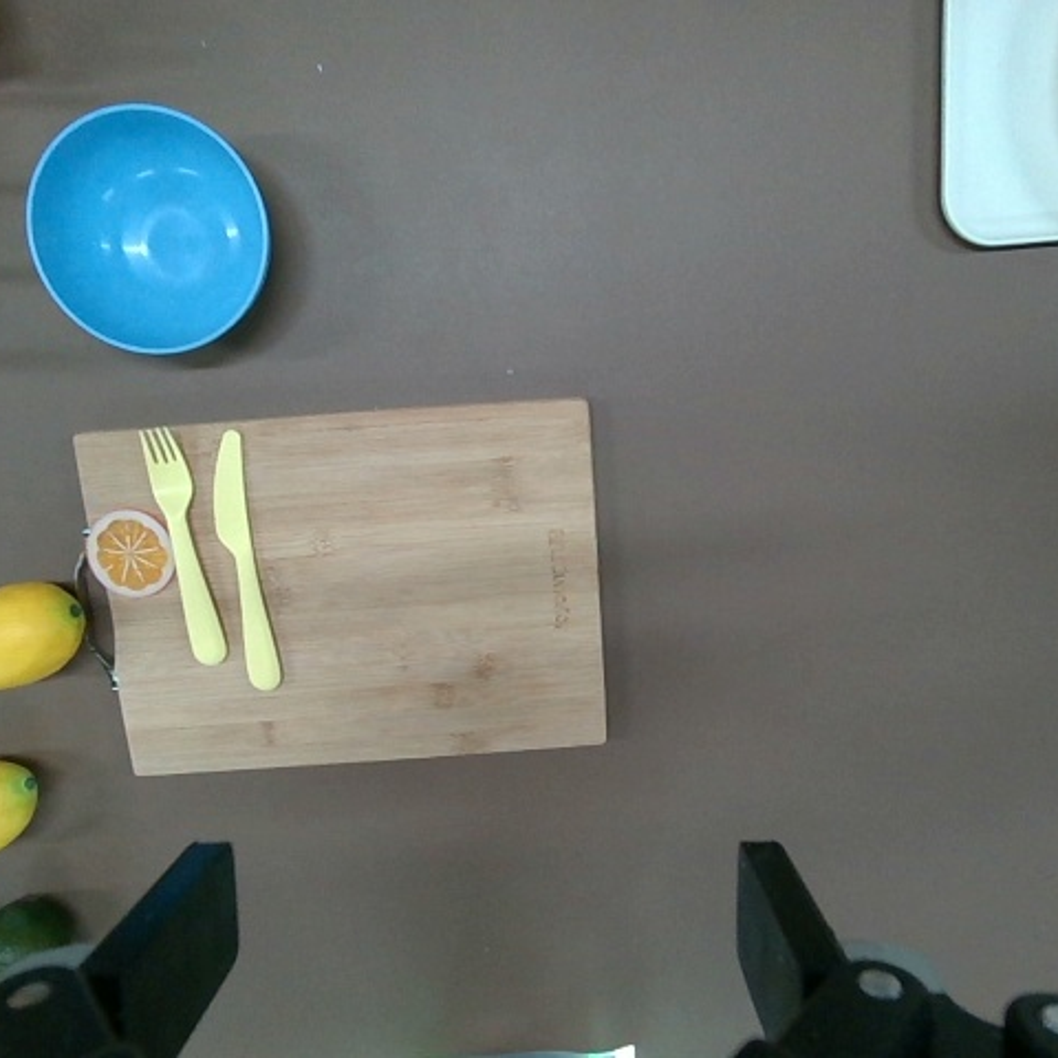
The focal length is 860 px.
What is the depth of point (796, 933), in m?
0.118
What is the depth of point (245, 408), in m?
0.552
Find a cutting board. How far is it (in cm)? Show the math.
Pixel: (426, 534)
Opposite edges: (111, 601), (595, 574)
Apparent span = sqrt((595 - 111)^2 + (601 - 574)^2) = 485 px
Real span ≈ 32.0 cm
Depth = focal length * real span / apparent span = 860 * 32.0 / 485 = 56.7 cm
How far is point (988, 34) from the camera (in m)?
0.520
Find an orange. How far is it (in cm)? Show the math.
Pixel: (126, 545)
Opposite edges: (130, 510), (130, 596)
Apparent span = 596 - 510 = 86 px
Real span ≈ 5.7 cm
Depth = focal length * real span / apparent span = 860 * 5.7 / 86 = 57.0 cm
